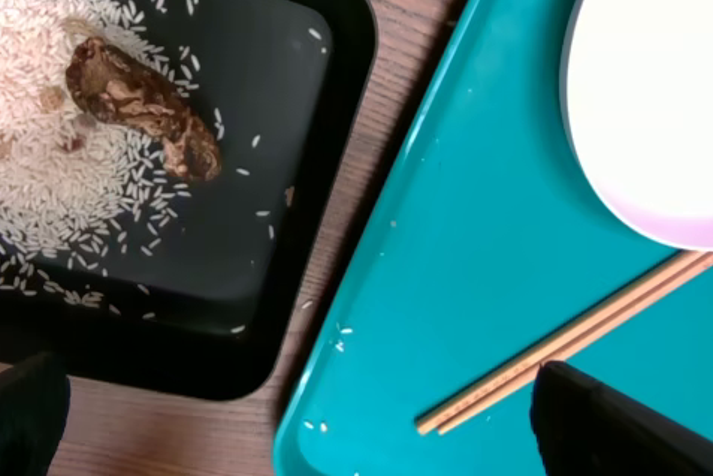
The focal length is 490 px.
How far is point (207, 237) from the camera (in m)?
0.23
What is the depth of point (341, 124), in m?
0.20
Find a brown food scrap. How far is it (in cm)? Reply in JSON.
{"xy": [118, 89], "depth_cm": 18.8}
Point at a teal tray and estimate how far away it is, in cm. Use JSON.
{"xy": [495, 250], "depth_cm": 25.2}
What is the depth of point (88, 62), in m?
0.19
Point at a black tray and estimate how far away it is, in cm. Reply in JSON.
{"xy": [221, 276], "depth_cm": 24.2}
